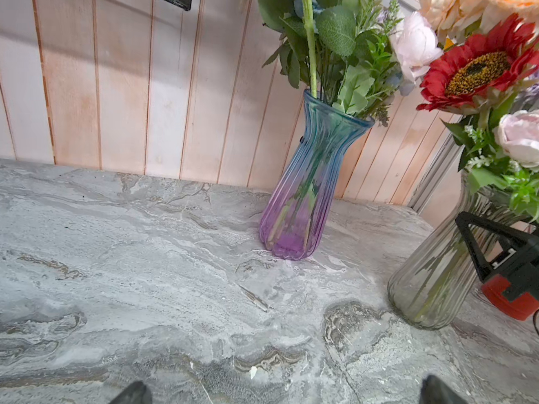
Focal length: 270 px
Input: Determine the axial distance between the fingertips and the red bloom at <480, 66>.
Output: 0.209 m
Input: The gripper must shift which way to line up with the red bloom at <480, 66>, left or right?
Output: Right
